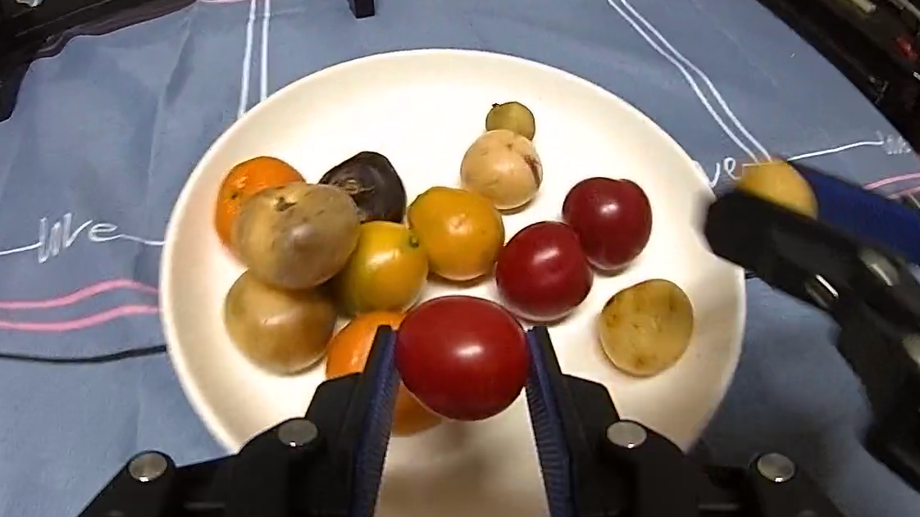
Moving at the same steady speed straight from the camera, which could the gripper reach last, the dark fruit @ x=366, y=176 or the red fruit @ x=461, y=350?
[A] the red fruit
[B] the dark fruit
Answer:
[B]
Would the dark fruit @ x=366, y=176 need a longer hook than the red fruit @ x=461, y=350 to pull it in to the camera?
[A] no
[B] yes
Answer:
[B]
